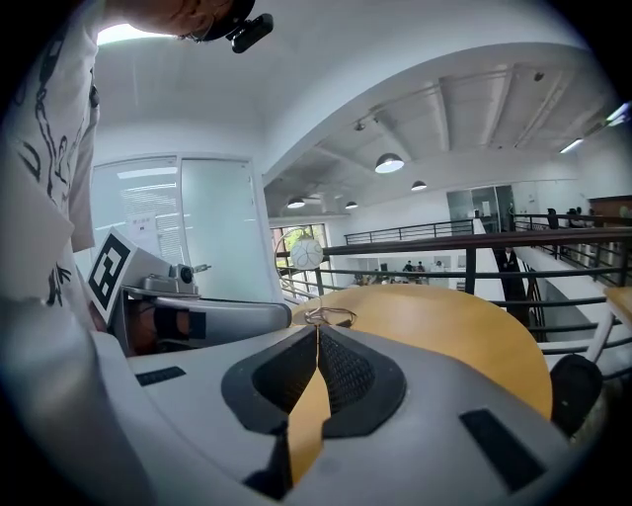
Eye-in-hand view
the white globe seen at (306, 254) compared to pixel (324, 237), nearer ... white globe seen at (306, 254)
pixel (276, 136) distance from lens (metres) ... 1.64
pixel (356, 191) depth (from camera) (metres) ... 5.56
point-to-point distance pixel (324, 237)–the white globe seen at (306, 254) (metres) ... 5.83
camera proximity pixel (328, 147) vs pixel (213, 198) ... pixel (213, 198)
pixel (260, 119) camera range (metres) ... 1.83
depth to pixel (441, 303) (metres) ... 0.52
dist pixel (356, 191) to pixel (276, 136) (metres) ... 4.53
